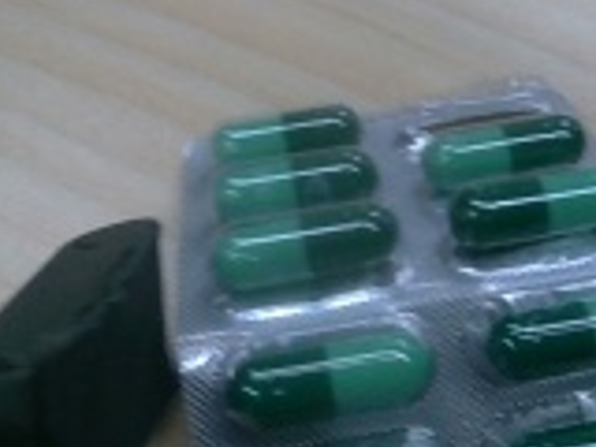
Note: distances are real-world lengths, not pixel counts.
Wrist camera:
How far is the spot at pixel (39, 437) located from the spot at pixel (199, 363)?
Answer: Roughly 0.022 m
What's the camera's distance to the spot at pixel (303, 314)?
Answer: Roughly 0.089 m
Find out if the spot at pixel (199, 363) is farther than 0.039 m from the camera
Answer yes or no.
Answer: Yes
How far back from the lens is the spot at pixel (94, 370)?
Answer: Roughly 0.073 m
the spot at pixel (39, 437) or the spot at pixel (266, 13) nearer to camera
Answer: The spot at pixel (39, 437)
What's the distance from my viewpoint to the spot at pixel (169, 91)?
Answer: Roughly 0.130 m
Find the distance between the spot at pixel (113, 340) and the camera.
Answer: Roughly 0.077 m
